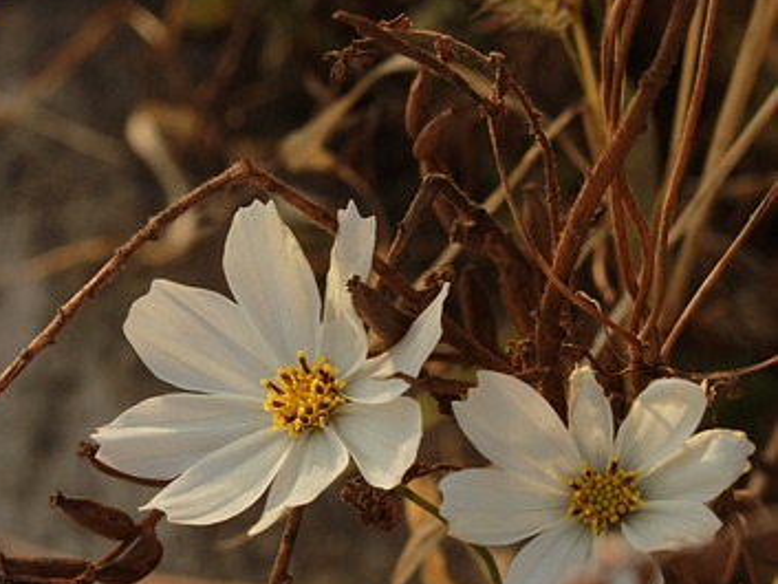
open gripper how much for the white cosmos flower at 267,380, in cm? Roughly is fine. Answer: About 7 cm across.
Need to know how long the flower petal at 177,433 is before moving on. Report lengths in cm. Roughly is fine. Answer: Somewhere around 3 cm.
